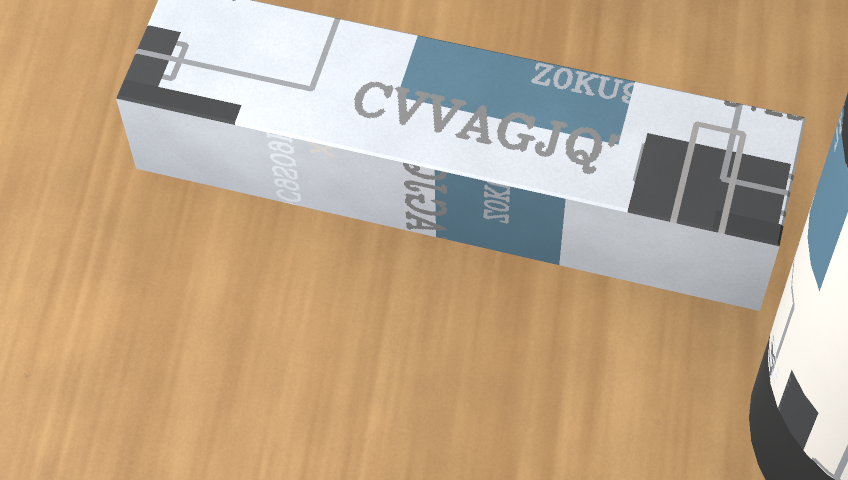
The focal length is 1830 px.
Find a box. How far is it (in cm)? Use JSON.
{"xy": [465, 144], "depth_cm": 55.0}
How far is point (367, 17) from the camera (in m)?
0.63
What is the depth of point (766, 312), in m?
0.57
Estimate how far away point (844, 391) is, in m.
0.46
